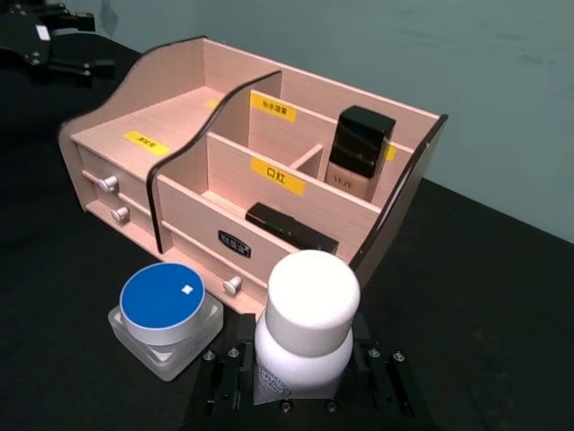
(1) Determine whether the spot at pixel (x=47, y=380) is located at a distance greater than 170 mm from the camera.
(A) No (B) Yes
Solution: B
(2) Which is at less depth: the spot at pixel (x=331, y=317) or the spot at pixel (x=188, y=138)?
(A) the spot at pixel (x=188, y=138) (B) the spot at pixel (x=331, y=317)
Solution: B
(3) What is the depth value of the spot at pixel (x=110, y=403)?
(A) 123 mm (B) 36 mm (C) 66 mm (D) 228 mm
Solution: D
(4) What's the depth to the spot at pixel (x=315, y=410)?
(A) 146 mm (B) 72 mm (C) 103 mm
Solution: C
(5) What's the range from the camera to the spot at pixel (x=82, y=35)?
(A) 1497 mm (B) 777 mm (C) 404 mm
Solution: B
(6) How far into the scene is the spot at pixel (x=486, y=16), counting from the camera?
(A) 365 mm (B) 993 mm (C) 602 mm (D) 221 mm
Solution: A
